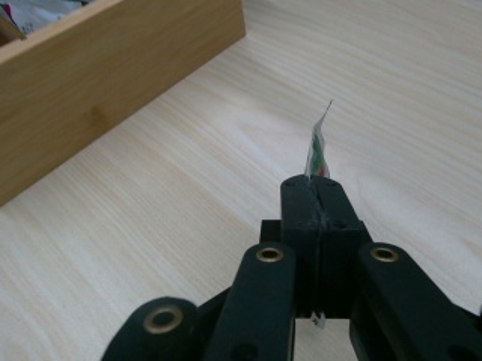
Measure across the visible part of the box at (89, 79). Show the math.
True size ~ 7.3 cm
Edges: (50, 24), (119, 122)
Apparent size = sqrt((119 - 50)**2 + (122 - 24)**2) = 120 px
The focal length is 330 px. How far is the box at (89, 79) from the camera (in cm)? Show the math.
Depth = focal length * true size / apparent size = 330 * 7.3 / 120 = 20.1 cm
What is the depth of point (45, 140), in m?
0.205
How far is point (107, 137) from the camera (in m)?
0.234
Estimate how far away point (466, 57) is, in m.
0.264
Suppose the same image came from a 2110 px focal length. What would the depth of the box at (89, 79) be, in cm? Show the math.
Depth = focal length * true size / apparent size = 2110 * 7.3 / 120 = 128.4 cm
